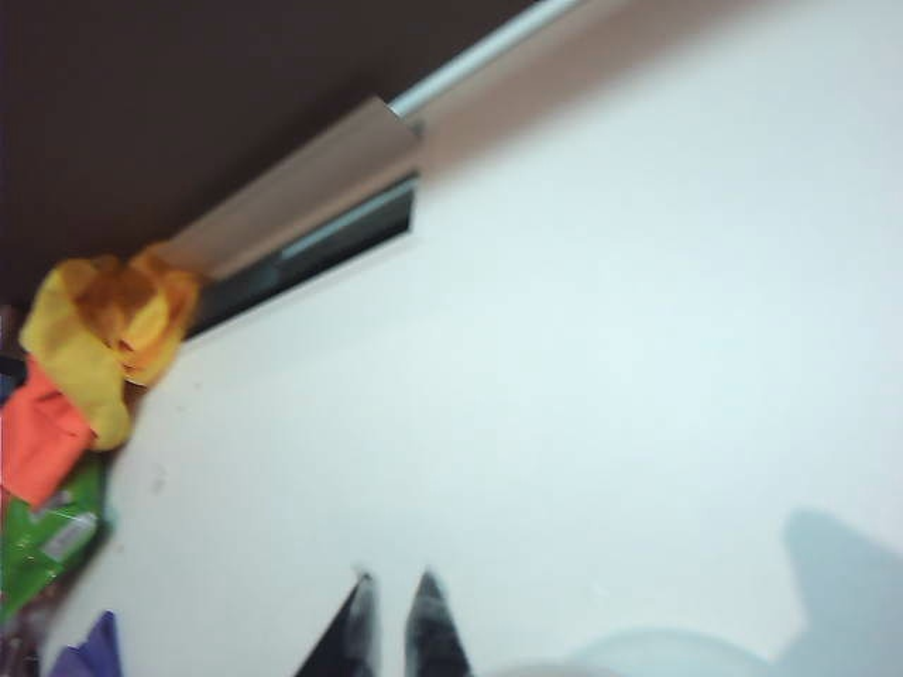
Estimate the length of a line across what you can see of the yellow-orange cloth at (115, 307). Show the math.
True span ≈ 18.0 cm
Endpoints: (65, 394), (149, 248)
Apparent span = √((149 - 65)² + (394 - 248)²) = 168 px
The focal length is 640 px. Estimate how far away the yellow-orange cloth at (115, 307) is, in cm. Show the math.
Depth = focal length × true span / apparent span = 640 × 18.0 / 168 = 68.6 cm
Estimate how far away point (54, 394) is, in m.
0.691
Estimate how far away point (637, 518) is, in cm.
28.1
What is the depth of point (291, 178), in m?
0.575
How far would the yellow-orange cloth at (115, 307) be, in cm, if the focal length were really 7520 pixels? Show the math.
Depth = focal length × true span / apparent span = 7520 × 18.0 / 168 = 805.7 cm
